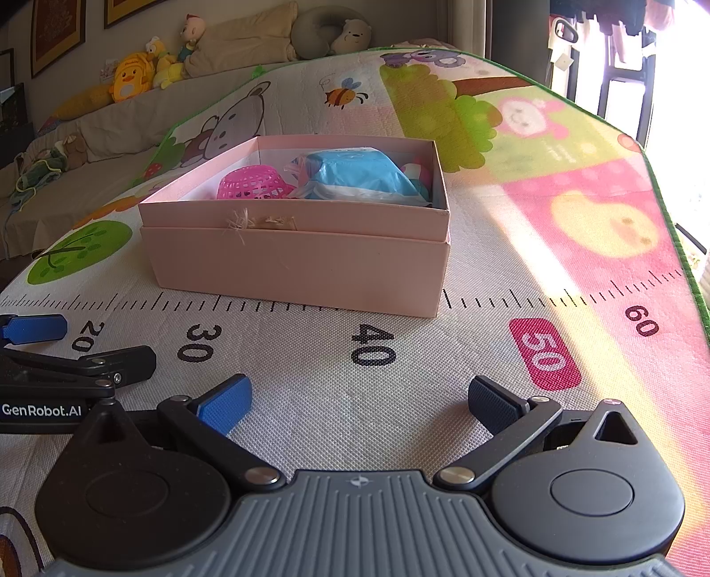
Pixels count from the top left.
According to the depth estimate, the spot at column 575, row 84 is two hundred forty-three centimetres from the camera.
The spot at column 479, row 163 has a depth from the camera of thirty-eight centimetres.
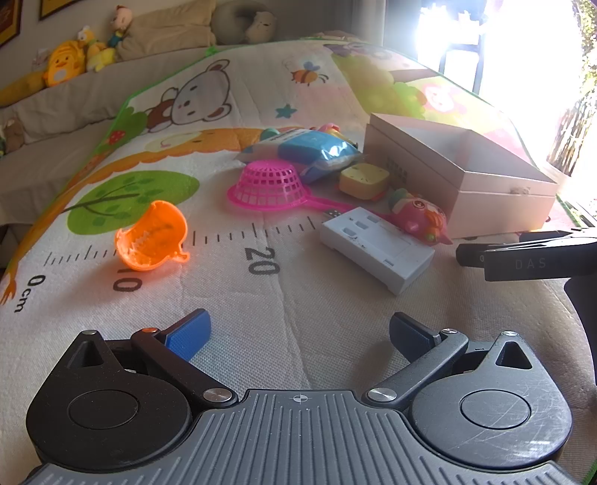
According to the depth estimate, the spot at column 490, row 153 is thirty-four centimetres from the camera.
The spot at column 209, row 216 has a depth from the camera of twenty-four centimetres.
